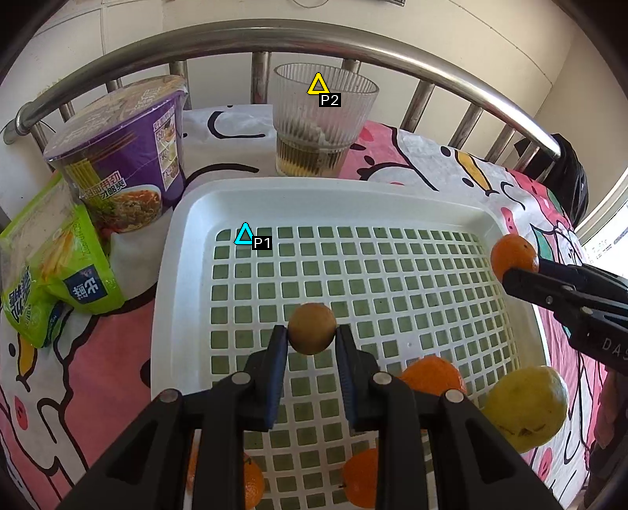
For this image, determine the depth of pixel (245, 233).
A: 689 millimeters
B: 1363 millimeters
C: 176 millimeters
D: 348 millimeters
C
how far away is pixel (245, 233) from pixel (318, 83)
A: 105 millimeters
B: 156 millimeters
B
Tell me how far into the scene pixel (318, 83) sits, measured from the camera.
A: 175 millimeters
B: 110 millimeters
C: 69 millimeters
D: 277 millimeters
A
